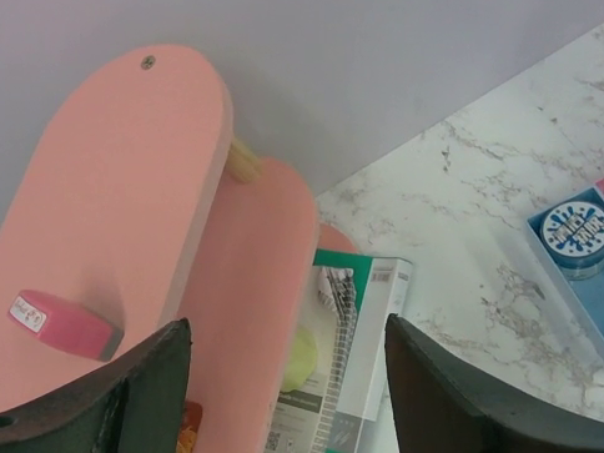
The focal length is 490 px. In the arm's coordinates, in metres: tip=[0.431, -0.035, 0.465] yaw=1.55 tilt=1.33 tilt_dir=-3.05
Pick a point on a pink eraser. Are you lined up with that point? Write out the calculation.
Pink eraser: pixel (66, 326)
Going straight down, the gripper lands at: (466, 437)
Error right in the image ≈ -0.152 m
Error up in the image ≈ 0.033 m
Image right, in the arm's axes = (cos(yaw), sin(yaw)) = (cos(1.55), sin(1.55)) = (0.021, 1.000)
Image up, in the arm's axes = (-sin(yaw), cos(yaw)) = (-1.000, 0.021)
Move = error right · image right + error up · image up = -0.152 · (0.021, 1.000) + 0.033 · (-1.000, 0.021) = (-0.036, -0.151) m
Goal = tip + move = (0.431, -0.035) + (-0.036, -0.151) = (0.395, -0.186) m
Distance to move = √((-0.036)² + (-0.151)²) = 0.155 m
Lined up (within 0.02 m)? 0.155 ≥ 0.02, so no
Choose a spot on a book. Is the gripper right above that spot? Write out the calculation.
Book: pixel (336, 376)
Going straight down, the gripper lands at: (466, 437)
Error right in the image ≈ -0.125 m
Error up in the image ≈ 0.067 m
Image right, in the arm's axes = (cos(yaw), sin(yaw)) = (cos(1.55), sin(1.55)) = (0.021, 1.000)
Image up, in the arm's axes = (-sin(yaw), cos(yaw)) = (-1.000, 0.021)
Move = error right · image right + error up · image up = -0.125 · (0.021, 1.000) + 0.067 · (-1.000, 0.021) = (-0.070, -0.124) m
Goal = tip + move = (0.431, -0.035) + (-0.070, -0.124) = (0.361, -0.159) m
Distance to move = √((-0.070)² + (-0.124)²) = 0.142 m
Lined up (within 0.02 m)? 0.142 ≥ 0.02, so no
